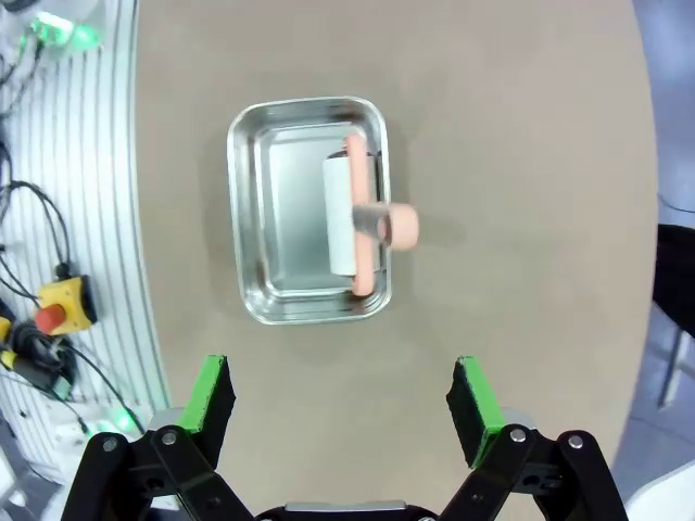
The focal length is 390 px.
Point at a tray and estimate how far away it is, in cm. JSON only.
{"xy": [280, 141], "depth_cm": 35.5}
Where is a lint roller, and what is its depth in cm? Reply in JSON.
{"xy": [353, 192], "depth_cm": 31.1}
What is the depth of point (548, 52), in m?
0.34
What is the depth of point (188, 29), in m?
0.33
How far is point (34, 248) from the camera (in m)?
0.51
